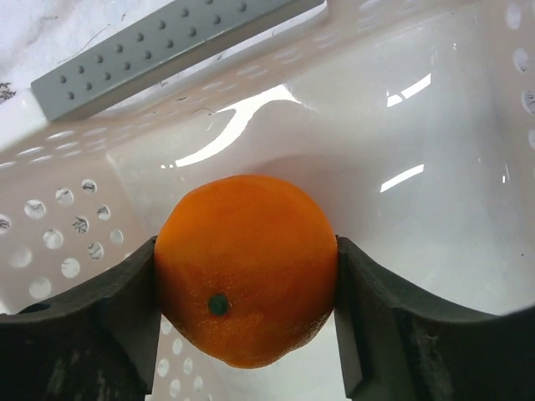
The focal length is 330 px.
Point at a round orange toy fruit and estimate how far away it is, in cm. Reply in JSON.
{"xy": [246, 251], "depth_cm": 9.7}
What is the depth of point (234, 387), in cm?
22.1
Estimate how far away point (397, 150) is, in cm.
15.0
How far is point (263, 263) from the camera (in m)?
0.095
